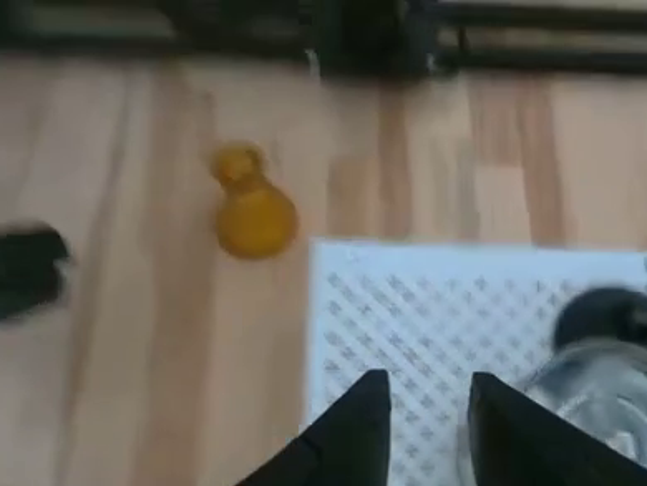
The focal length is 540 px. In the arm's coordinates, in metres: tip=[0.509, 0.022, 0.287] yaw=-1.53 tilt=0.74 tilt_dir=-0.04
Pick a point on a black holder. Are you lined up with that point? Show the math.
Black holder: at (611, 315)
Going straight down, the gripper lands at: (364, 480)
Offset right in the picture ≈ 0.120 m
Offset up in the picture ≈ 0.072 m
Picture right, in the arm's axes = (cos(yaw), sin(yaw)) = (cos(-1.53), sin(-1.53)) = (0.041, -0.999)
Picture up, in the arm's axes = (-sin(yaw), cos(yaw)) = (0.999, 0.041)
Move = offset right × picture right + offset up × picture up = 0.120 × (0.041, -0.999) + 0.072 × (0.999, 0.041) = (0.077, -0.117) m
Goal = tip + move = (0.509, 0.022) + (0.077, -0.117) = (0.586, -0.095) m
Distance to move = √(0.077² + (-0.117)²) = 0.140 m
Lined up (within 0.02 m)? 0.140 ≥ 0.02, so no
